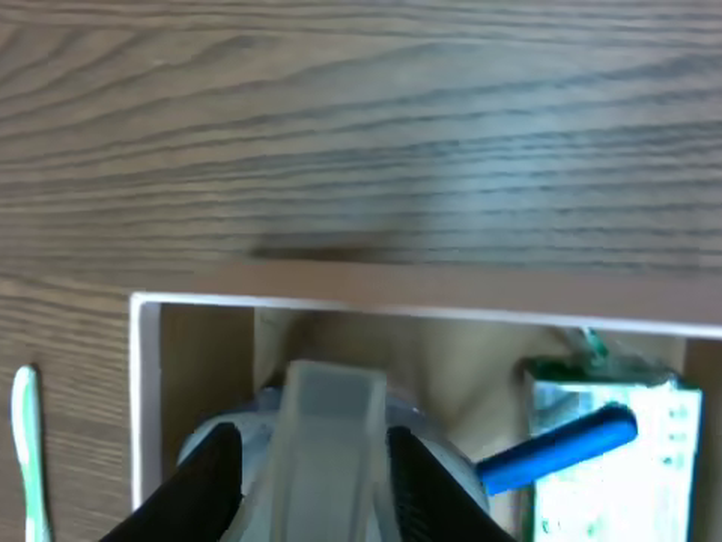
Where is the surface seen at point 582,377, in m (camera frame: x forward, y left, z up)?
(0.194, -0.084, -0.040)

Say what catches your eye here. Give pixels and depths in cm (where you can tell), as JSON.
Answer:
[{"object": "thin white stick", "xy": [24, 450], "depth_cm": 24.0}, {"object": "small clear bottle", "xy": [330, 410]}]

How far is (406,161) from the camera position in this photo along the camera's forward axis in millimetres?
211

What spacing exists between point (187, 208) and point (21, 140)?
0.093 metres

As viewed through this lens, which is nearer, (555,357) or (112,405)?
(555,357)

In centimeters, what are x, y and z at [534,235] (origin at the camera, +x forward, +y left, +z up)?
(21.0, -7.1, 1.5)

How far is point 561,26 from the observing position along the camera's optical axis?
0.200m

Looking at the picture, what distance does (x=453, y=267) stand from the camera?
0.701ft

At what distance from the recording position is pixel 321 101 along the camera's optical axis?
21.1 cm

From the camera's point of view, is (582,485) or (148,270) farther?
(148,270)

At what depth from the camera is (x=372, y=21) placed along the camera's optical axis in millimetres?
206

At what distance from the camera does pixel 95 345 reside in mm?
233

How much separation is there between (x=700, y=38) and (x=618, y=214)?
7.1 centimetres

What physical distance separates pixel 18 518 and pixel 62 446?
0.054m

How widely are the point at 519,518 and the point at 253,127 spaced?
8.14 inches

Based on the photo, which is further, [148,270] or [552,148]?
[148,270]

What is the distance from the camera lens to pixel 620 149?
20.4 cm

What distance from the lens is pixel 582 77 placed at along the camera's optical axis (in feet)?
0.661
